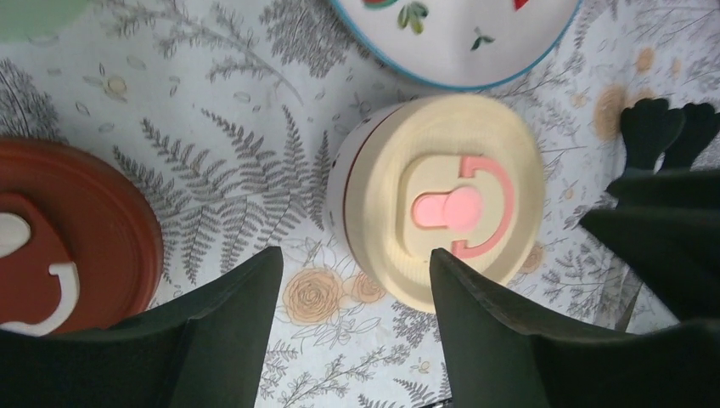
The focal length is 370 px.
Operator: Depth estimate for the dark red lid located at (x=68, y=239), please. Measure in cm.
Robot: approximately 16.9 cm
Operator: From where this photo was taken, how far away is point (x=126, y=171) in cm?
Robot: approximately 18.4 cm
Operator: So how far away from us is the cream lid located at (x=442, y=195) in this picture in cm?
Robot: approximately 18.2 cm
